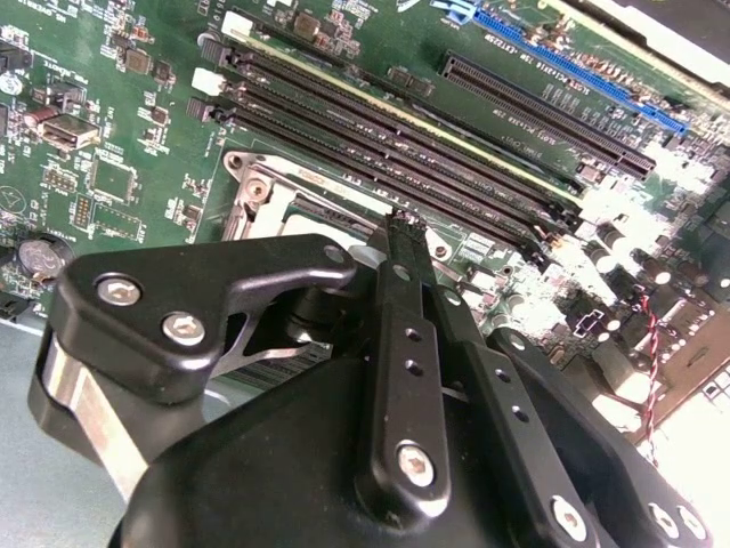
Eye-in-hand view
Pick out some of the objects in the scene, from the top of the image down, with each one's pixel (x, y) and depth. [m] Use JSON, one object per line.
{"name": "black PCIe slot", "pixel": [242, 59], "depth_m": 0.153}
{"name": "black PCIe slot", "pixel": [269, 98], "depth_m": 0.165}
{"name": "black PCIe slot", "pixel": [520, 103], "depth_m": 0.160}
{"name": "green motherboard", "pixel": [518, 135], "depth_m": 0.174}
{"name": "black PCIe slot", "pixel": [347, 161], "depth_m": 0.175}
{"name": "red twisted wire", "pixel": [653, 325], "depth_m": 0.182}

